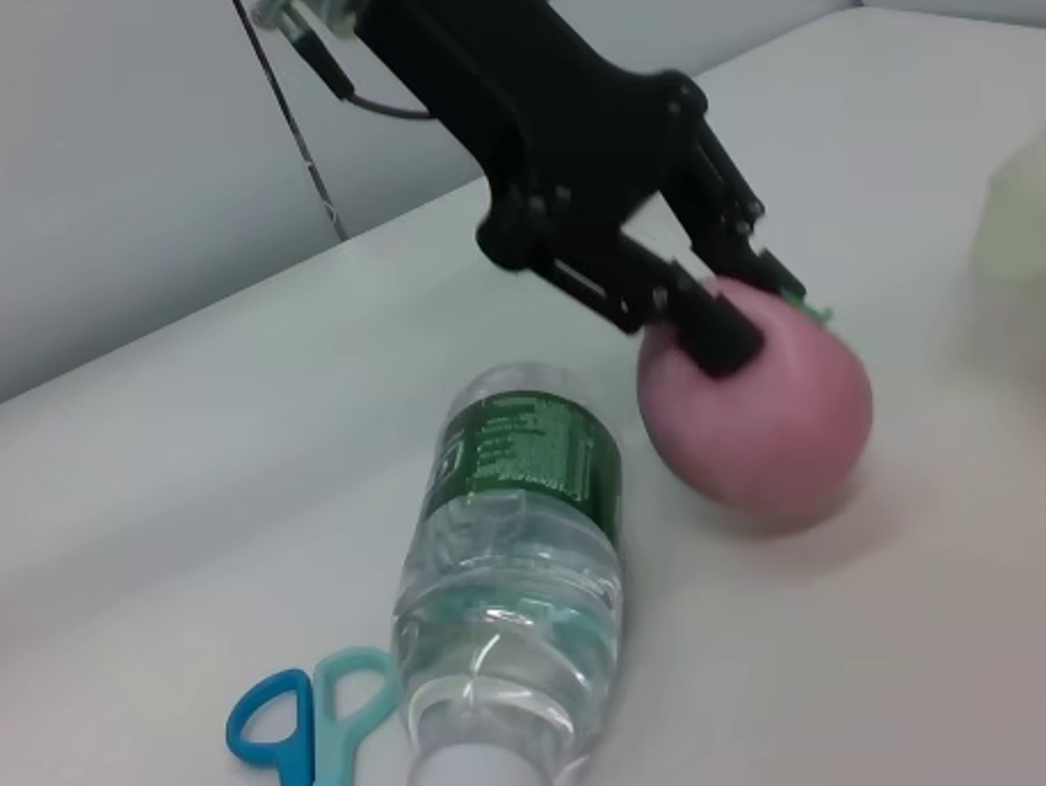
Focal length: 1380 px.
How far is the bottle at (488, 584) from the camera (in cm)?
36.9
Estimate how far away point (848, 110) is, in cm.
71.1
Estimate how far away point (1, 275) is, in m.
0.777
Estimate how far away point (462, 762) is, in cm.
30.7
